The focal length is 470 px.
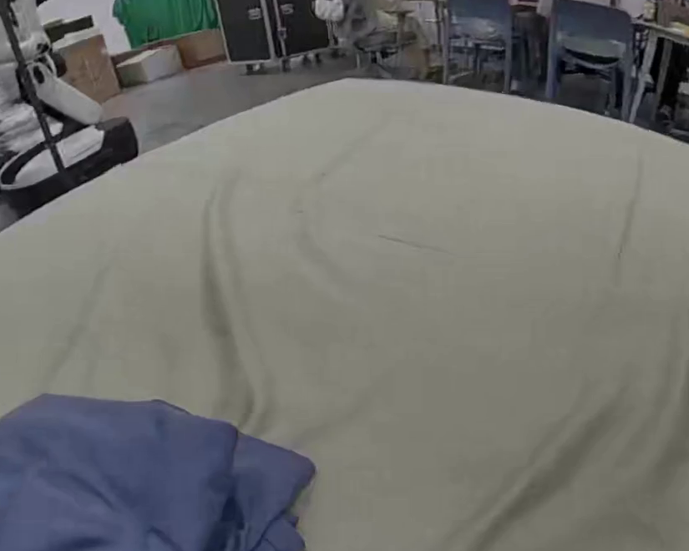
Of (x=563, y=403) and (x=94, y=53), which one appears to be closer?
(x=563, y=403)

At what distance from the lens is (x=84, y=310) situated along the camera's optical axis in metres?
0.465

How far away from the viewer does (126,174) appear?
87.4cm

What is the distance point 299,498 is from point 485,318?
0.733 ft

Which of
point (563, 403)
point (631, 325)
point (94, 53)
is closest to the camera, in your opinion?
point (563, 403)

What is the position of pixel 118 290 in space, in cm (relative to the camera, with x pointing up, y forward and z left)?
(-0.8, 48.9, 24.7)

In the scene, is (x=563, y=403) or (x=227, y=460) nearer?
(x=227, y=460)

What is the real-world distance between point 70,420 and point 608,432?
362 millimetres

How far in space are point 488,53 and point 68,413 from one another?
3.735 meters

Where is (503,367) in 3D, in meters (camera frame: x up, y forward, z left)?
(-0.064, 0.349, -0.122)

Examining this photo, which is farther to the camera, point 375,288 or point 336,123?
point 336,123

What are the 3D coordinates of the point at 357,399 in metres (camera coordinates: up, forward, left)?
(-0.086, 0.329, -0.010)

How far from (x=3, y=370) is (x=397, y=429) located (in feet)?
1.284

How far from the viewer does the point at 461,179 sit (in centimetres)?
65.4

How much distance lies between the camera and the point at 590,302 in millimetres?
414

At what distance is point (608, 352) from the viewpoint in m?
0.357

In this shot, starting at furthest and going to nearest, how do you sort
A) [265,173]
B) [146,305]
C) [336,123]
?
[336,123]
[265,173]
[146,305]

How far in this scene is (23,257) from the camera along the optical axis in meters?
0.626

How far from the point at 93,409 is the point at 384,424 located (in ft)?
0.639

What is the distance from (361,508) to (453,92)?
1139 mm

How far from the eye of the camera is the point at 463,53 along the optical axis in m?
3.453

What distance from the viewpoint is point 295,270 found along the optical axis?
18.92 inches

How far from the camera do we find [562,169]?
2.277 feet
